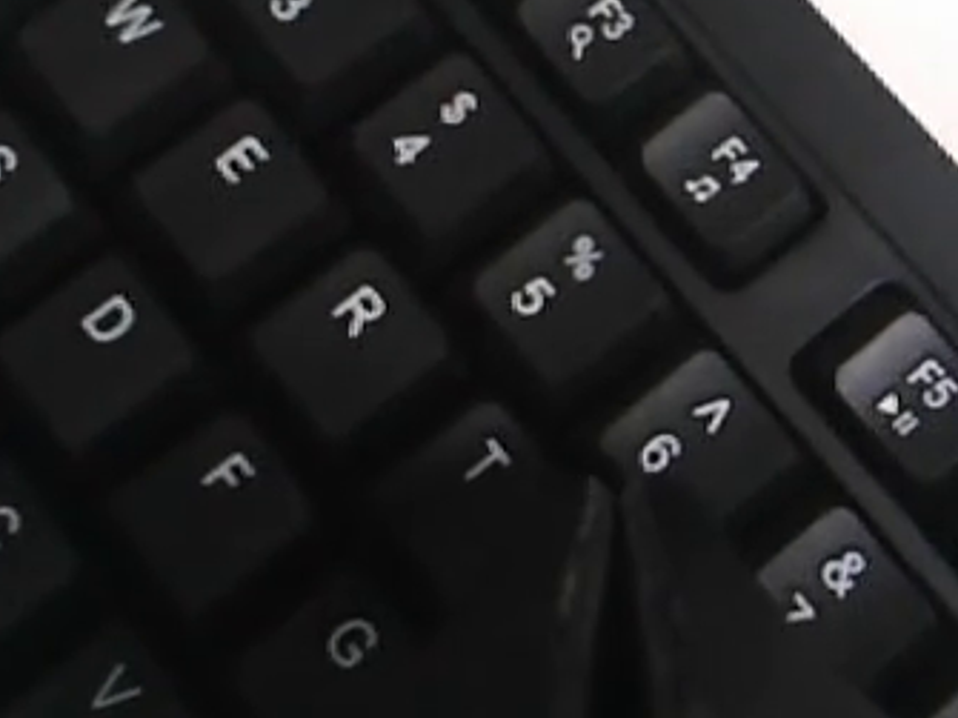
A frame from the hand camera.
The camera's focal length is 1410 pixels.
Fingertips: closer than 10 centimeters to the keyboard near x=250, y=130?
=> yes
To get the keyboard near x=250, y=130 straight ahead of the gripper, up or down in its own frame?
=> up
